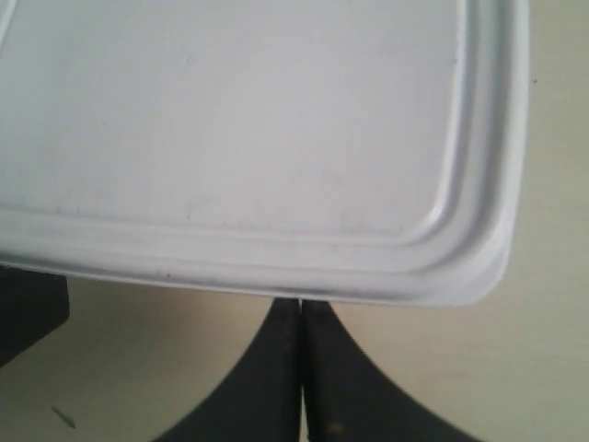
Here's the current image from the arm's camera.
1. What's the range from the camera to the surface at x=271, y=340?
The camera is 9.2 cm from the surface at x=271, y=340.
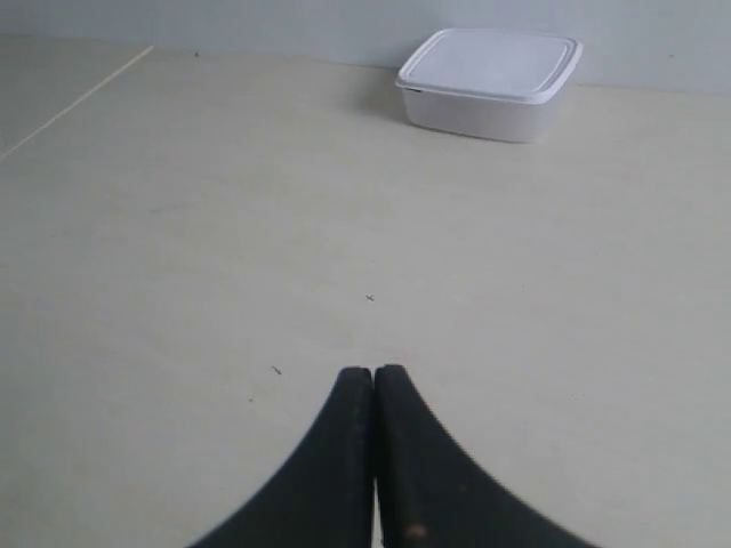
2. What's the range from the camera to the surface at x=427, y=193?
The camera is 60.4 cm from the surface at x=427, y=193.
